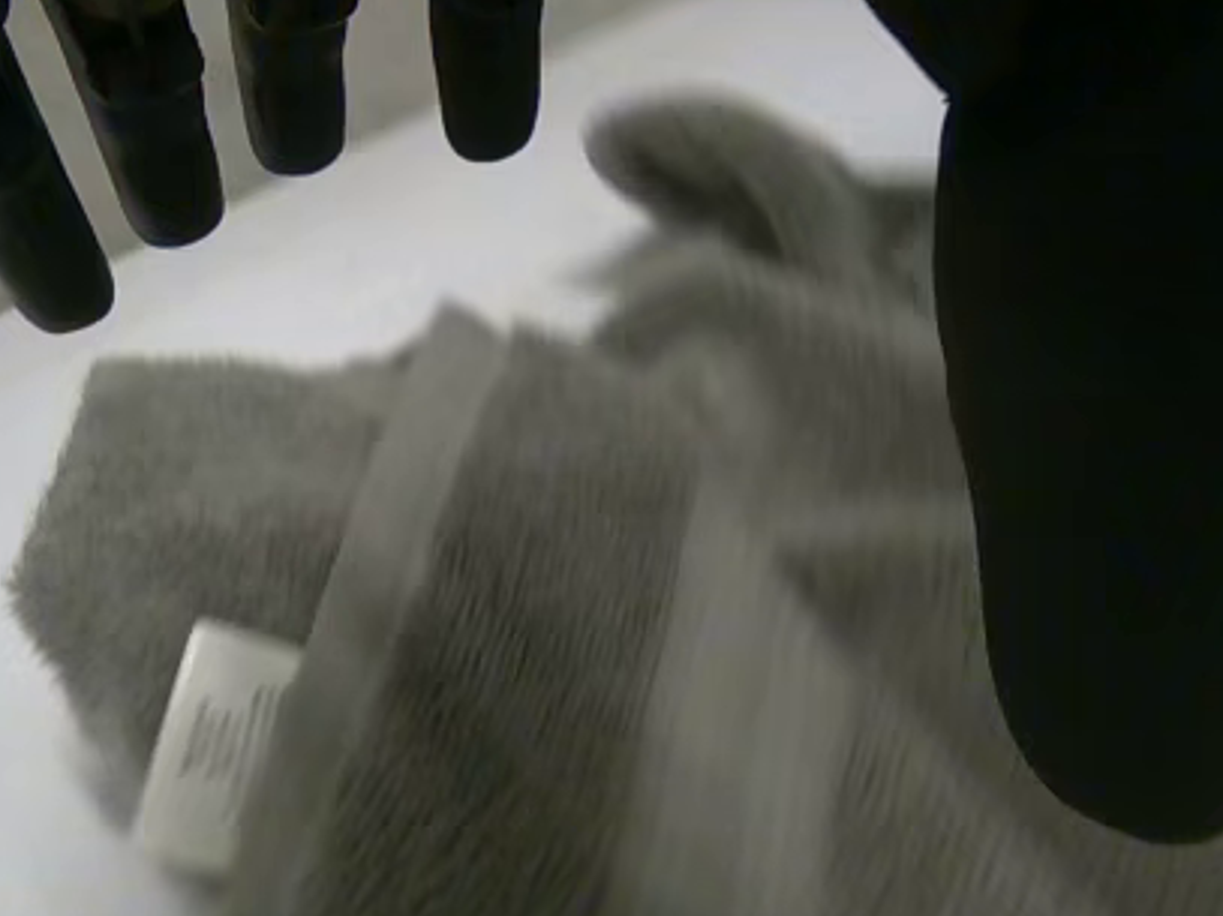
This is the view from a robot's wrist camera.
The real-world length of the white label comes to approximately 48 millimetres.
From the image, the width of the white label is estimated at 19 millimetres.
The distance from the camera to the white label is 223 millimetres.
